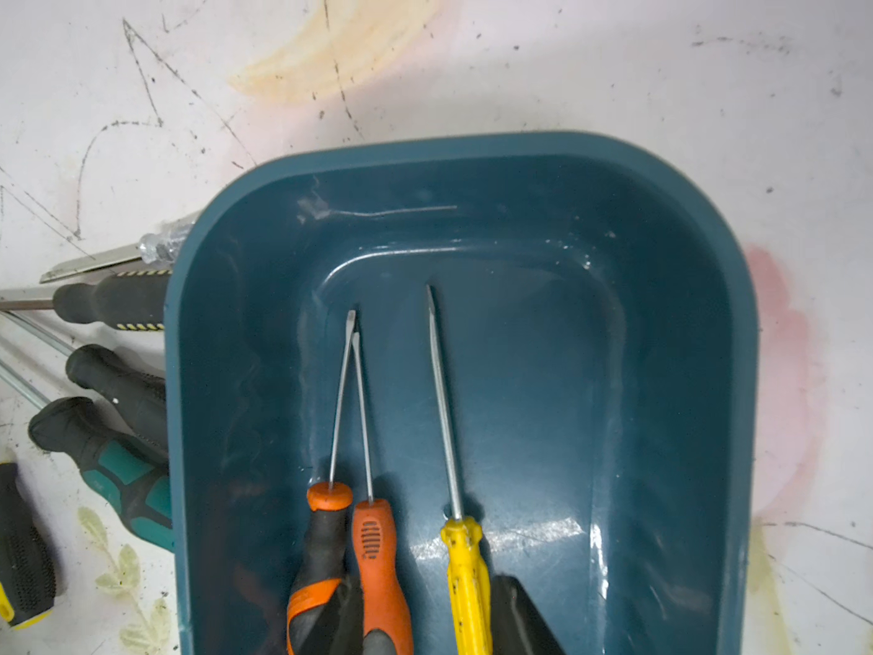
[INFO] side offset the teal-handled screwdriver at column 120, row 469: Left by 0.141 m
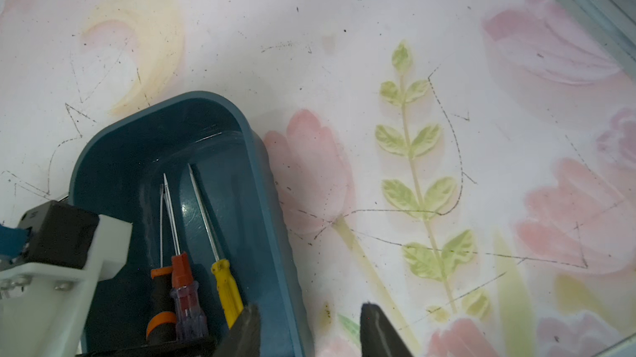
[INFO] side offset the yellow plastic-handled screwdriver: Left by 0.072 m
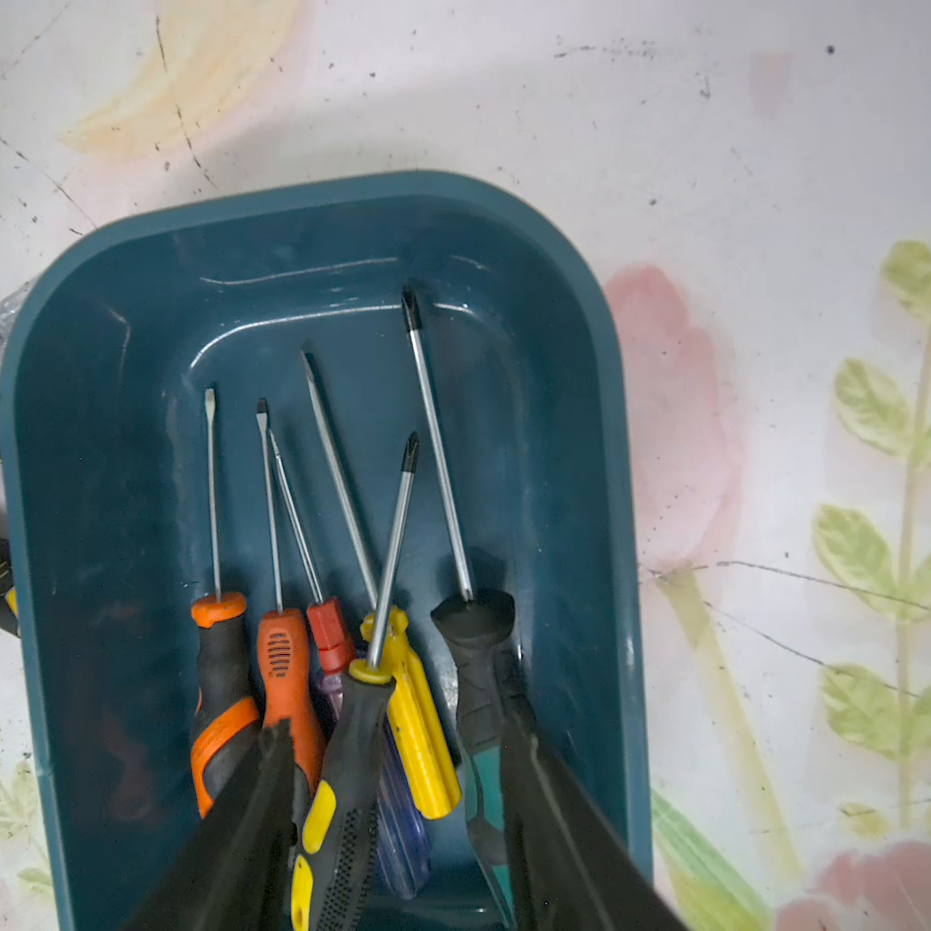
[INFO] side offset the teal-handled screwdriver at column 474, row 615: Right by 0.025 m
